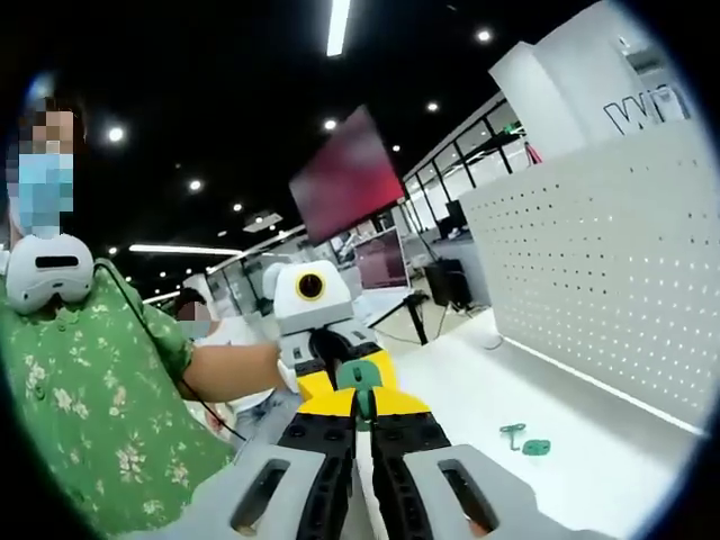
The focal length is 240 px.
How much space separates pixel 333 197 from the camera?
0.87 metres

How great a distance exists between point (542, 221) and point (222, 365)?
55.6cm

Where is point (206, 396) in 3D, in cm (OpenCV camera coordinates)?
(-27.1, 20.4, 30.7)

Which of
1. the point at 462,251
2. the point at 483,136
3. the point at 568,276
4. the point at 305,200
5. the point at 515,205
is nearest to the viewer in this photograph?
the point at 568,276

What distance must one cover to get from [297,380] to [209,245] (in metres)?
5.92

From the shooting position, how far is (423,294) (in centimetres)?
351.6

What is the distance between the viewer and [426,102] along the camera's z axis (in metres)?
2.88

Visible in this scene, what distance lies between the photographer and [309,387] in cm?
13.8

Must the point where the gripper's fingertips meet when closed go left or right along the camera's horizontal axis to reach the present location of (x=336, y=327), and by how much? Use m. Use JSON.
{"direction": "left", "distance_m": 0.037}

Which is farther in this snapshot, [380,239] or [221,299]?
[221,299]

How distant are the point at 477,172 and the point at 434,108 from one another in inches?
63.85

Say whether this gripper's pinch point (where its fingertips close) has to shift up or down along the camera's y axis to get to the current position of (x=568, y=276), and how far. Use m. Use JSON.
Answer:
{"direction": "up", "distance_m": 0.059}

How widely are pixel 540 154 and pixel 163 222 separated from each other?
5.41 meters

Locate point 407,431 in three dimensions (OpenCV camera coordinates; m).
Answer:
(0.015, 0.052, 0.068)

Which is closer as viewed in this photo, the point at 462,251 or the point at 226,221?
the point at 462,251

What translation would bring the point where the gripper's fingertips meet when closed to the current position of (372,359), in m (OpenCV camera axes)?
(-0.005, 0.001, 0.032)

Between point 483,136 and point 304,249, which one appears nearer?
point 483,136

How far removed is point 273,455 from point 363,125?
78.5 centimetres

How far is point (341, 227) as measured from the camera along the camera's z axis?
2.945 feet

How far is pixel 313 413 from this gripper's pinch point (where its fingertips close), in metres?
0.06

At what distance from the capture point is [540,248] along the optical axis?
12.20 inches

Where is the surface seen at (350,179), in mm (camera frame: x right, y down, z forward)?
(-45, -339, 767)

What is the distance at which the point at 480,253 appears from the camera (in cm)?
49.6

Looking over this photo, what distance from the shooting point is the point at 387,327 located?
2.96 metres

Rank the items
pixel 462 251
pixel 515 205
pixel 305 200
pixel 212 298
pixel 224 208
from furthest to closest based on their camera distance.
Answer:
pixel 212 298
pixel 224 208
pixel 462 251
pixel 305 200
pixel 515 205

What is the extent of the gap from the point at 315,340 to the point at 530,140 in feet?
9.50

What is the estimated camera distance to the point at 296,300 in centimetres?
21.5
